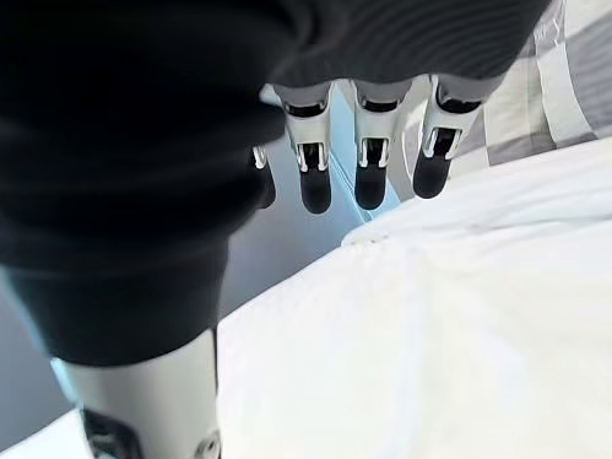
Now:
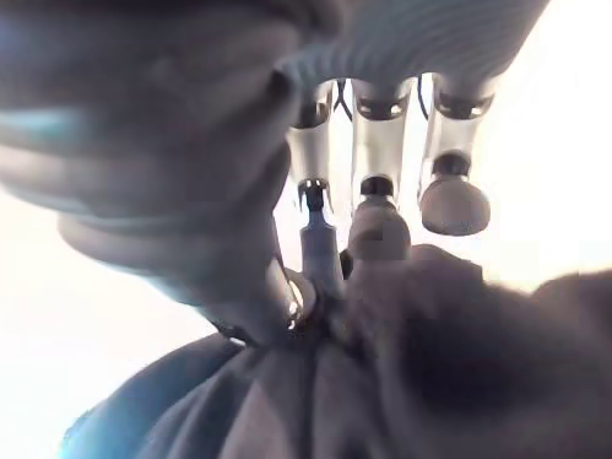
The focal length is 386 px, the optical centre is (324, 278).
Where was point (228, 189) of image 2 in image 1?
moved
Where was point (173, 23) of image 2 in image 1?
on the gripper
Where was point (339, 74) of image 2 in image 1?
on the gripper
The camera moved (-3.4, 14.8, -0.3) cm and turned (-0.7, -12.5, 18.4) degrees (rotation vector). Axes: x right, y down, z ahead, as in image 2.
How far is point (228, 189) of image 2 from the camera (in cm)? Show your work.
In image 1: it moved, so can't triangulate
Depth: about 6.6 cm
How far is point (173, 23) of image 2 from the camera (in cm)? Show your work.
In image 1: it moves with the camera, so can't triangulate
Depth: about 4.6 cm
